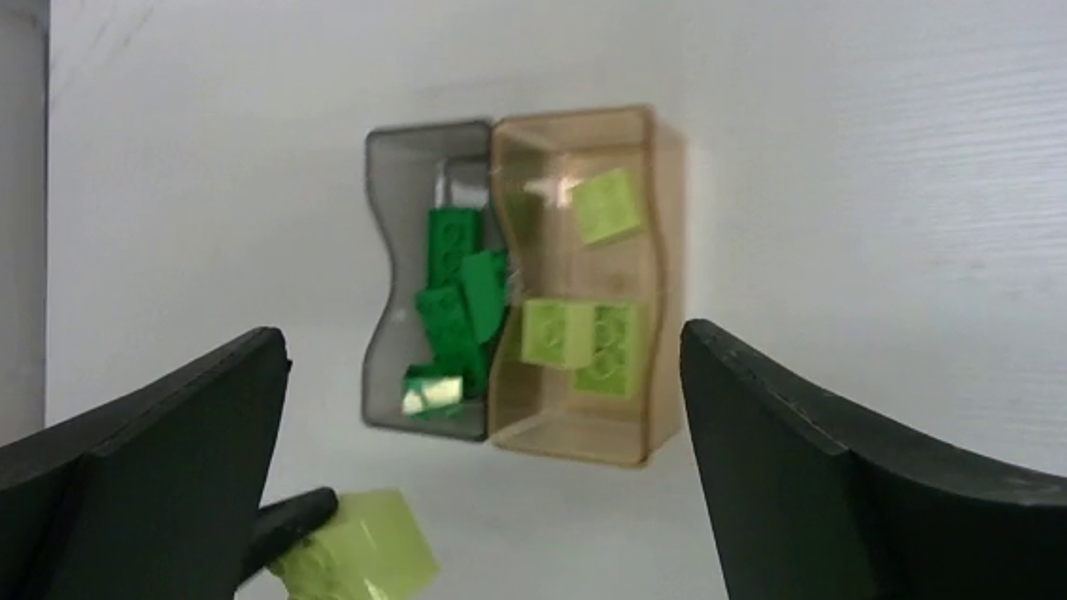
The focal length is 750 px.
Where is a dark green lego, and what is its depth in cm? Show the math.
Position in the image: (456, 229)
Edge pixels: (453, 284), (456, 209)
Size in pixels = √((456 − 453)² + (284 − 209)²) = 75 px
Real size ≈ 4.4 cm
Depth = focal length × real size / size in pixels = 750 × 4.4 / 75 = 44.0 cm
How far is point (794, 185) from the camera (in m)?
0.356
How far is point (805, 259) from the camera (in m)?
0.353
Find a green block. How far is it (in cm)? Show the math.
Position in the image: (607, 208)
Edge pixels: (597, 177), (617, 236)
Size in pixels = √((617 − 597)² + (236 − 177)²) = 62 px
Real size ≈ 3.2 cm
Depth = focal length × real size / size in pixels = 750 × 3.2 / 62 = 38.7 cm
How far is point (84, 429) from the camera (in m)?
0.093
